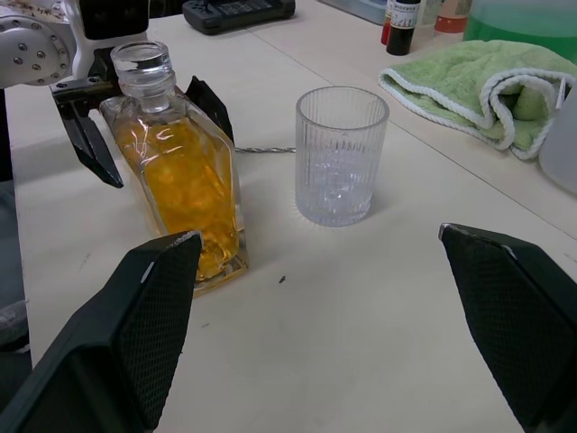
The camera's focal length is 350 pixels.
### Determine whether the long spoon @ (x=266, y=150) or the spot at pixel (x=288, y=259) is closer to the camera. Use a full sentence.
Between the long spoon @ (x=266, y=150) and the spot at pixel (x=288, y=259), the one that comes first in depth is the spot at pixel (x=288, y=259).

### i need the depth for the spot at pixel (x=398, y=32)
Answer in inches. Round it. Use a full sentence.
In this image, the depth of the spot at pixel (x=398, y=32) is roughly 21 inches.

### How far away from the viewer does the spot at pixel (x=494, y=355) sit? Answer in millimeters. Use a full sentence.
Along the camera's viewing axis, the spot at pixel (x=494, y=355) is 79 millimeters out.

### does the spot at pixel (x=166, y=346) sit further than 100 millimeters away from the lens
No

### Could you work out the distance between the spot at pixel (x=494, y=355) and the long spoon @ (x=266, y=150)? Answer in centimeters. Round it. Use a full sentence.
Between the spot at pixel (x=494, y=355) and the long spoon @ (x=266, y=150), the distance is 32 centimeters.

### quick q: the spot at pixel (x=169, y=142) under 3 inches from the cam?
No

